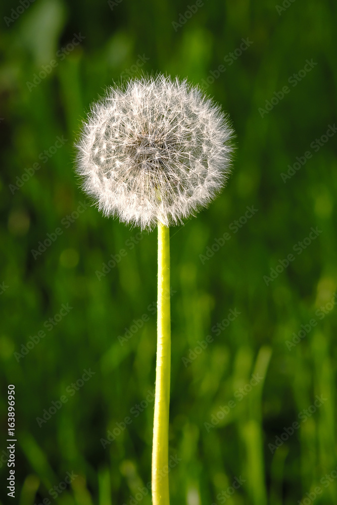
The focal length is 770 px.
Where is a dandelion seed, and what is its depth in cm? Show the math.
Position in the image: (154, 152)
Endpoints: (83, 182), (227, 118)
Size in pixels = √((227 − 83)² + (182 − 118)²) = 158 px
Physical size ≈ 4.5 cm
Distance = focal length × physical size ÷ size in pixels = 770 × 4.5 ÷ 158 = 21.9 cm
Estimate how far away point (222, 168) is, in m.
0.223
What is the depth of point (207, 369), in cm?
30.4
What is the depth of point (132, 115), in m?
0.221
